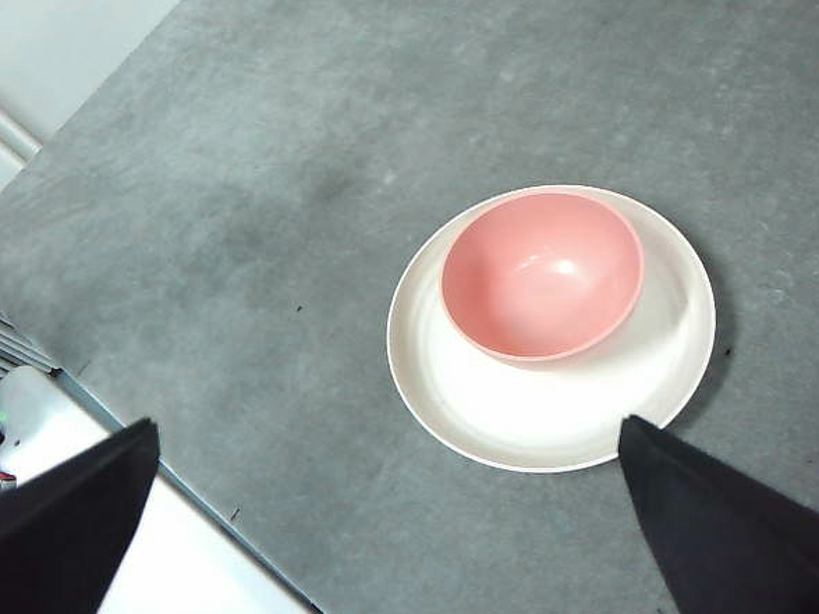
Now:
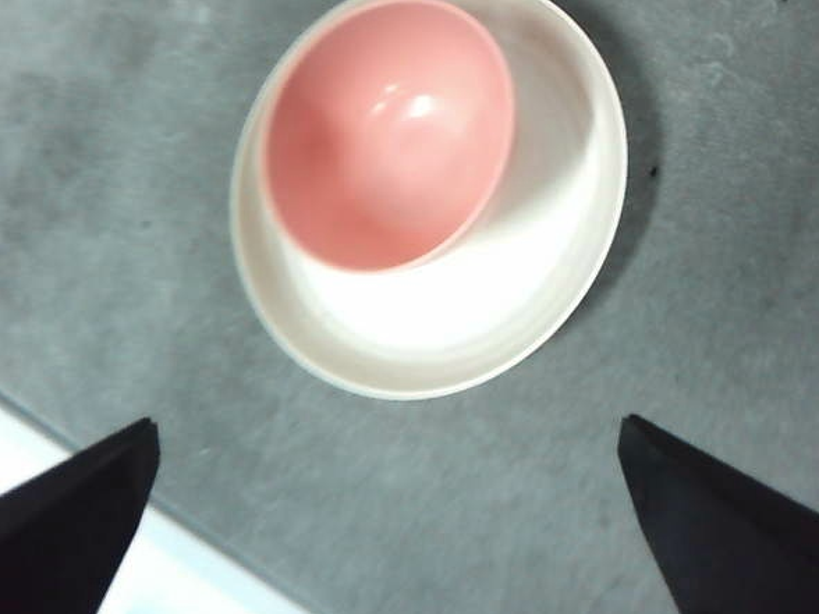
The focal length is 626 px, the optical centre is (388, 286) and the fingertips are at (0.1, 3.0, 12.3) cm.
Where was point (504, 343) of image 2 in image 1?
[597, 448]
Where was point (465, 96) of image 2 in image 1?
[601, 266]
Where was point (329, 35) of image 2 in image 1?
[510, 202]
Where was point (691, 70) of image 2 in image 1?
[761, 290]
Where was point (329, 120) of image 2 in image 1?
[490, 259]
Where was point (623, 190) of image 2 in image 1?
[709, 355]
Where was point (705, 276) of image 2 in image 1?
[761, 432]
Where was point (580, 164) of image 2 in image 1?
[671, 336]
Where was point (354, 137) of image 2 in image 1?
[504, 276]
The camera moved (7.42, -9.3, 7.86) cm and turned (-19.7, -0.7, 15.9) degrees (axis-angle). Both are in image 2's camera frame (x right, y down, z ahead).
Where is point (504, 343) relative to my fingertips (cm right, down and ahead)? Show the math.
Match in image 1: (597, 448)
Lens distortion: small
With the camera's turn undone = (597, 448) rotated by (19.7, 0.7, -15.9) degrees = (609, 168)
Shift in y = 168 - 343 = -175 px
Pixels from centre = 168 - 286 = -118 px
Depth = (focal length · move down - pixels from centre · move ahead) / shift = (626 · (-9.3) - (-118) · 7.86) / (-175) = (-5821.8 - (-927.48)) / (-175) = -4894.32 / (-175) = 28.0 cm
Right of the camera = (x - centre x) · depth / focal length = (504 - 388) · 28.0 / 626 = 5.2 cm
Down from the camera = (y - centre y) · depth / focal length = (343 - 286) · 28.0 / 626 = 2.5 cm
From the fingertips = (right, down, depth) - fingertips = (5.2, 2.5, 28.0) - (0.1, 3.0, 12.3) = (5.1, -0.5, 15.7) cm
Between the fingers? no
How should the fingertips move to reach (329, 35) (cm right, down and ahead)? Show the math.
Match in image 1: (510, 202)
Lens distortion: small
With the camera's turn undone = (510, 202) rotated by (19.7, 0.7, -15.9) degrees = (470, -73)
Shift in x = 470 - 329 = 141 px
Pixels from centre = 470 - 388 = 82 px
Depth = (focal length · move right - pixels from centre · move ahead) / shift = (626 · 7.42 - 82 · 7.86) / 141 = (4644.92 - 644.52) / 141 = 4000.4 / 141 = 28.4 cm
Right of the camera = (x - centre x) · depth / focal length = (329 - 388) · 28.4 / 626 = -2.7 cm
Down from the camera = (y - centre y) · depth / focal length = (35 - 286) · 28.4 / 626 = -11.4 cm
From the fingertips = (right, down, depth) - fingertips = (-2.7, -11.4, 28.4) - (0.1, 3.0, 12.3) = (-2.8, -14.4, 16.1) cm
Between the fingers? no
